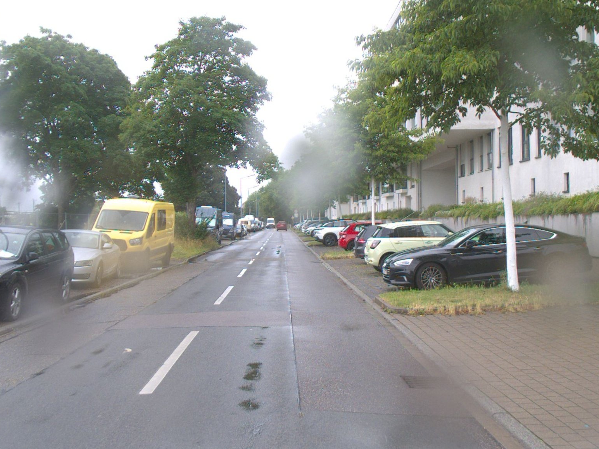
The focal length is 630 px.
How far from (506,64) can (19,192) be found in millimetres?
53071

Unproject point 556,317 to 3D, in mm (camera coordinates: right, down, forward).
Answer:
(3959, 1376, 9672)

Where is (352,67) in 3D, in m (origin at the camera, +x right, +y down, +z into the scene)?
(0.90, -2.54, 10.61)

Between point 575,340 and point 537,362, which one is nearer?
point 537,362

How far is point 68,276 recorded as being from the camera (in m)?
13.2

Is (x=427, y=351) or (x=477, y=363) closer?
(x=477, y=363)

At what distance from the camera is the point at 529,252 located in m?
13.8

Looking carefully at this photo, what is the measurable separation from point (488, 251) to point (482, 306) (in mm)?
3264

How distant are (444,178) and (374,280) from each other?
4236cm

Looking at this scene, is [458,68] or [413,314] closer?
[458,68]

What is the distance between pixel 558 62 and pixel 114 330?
29.4 ft

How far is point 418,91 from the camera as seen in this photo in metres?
11.0

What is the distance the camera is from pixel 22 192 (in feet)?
184

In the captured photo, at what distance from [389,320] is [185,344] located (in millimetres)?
3701

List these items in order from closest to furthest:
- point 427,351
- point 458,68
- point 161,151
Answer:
point 427,351 → point 458,68 → point 161,151

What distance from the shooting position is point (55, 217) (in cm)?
5447

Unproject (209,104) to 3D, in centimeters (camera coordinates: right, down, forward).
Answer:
(-590, -750, 4104)

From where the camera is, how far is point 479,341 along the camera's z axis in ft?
26.9

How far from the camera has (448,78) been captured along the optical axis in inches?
368

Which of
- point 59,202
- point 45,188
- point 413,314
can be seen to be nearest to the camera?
point 413,314

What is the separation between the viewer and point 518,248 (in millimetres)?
11938

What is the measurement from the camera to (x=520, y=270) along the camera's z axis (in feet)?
45.3

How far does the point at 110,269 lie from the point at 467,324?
11.0 metres
